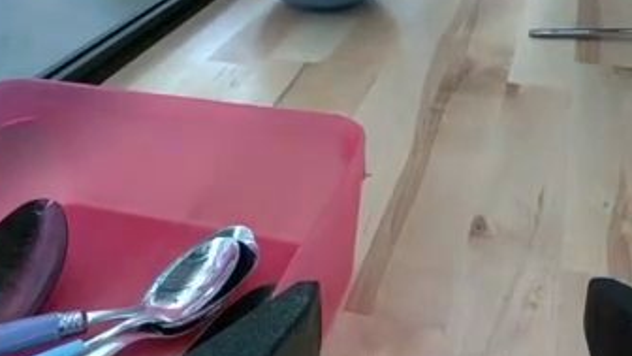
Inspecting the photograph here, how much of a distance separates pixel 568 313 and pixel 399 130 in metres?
0.16

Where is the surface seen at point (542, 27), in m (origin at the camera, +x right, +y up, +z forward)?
(0.185, 0.123, 0.479)

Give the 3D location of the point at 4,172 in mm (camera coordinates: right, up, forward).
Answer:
(-151, 2, 321)

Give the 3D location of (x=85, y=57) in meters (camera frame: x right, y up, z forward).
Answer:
(-0.159, 0.084, 0.456)

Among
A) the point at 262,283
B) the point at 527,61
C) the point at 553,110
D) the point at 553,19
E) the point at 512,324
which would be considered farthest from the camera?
the point at 553,19

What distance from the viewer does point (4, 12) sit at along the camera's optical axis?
2813 millimetres

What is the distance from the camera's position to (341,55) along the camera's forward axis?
18.15 inches

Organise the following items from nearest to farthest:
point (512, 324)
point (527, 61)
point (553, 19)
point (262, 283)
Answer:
1. point (512, 324)
2. point (262, 283)
3. point (527, 61)
4. point (553, 19)

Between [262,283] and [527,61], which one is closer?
[262,283]

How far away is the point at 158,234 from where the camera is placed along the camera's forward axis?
30.9 centimetres

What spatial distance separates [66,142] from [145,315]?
110 mm

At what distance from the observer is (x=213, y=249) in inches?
10.17

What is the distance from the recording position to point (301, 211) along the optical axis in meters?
0.29

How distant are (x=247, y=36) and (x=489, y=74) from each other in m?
0.20

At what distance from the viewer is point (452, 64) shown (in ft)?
1.42

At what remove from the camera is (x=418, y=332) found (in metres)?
0.24

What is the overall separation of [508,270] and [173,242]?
15.9 centimetres

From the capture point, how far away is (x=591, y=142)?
1.115 feet

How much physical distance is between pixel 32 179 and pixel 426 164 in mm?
204

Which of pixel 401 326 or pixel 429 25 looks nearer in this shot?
pixel 401 326

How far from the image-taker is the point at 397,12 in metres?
0.52

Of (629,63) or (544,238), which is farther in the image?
(629,63)

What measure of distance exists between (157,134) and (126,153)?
0.02 meters
